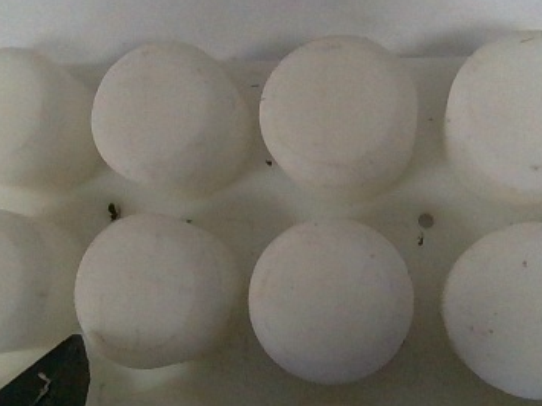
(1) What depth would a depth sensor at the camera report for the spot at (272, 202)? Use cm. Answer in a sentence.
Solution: The spot at (272, 202) sits 10.9 cm from the camera.
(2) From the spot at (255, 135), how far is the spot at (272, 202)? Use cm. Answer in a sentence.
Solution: distance from the spot at (255, 135) to the spot at (272, 202) is roughly 1.3 cm
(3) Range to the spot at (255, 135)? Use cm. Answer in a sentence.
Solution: The image puts the spot at (255, 135) at a depth of 11.1 cm.
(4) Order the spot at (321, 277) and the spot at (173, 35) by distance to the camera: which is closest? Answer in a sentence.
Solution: Of the spot at (321, 277) and the spot at (173, 35), the camera is closer to the spot at (321, 277).
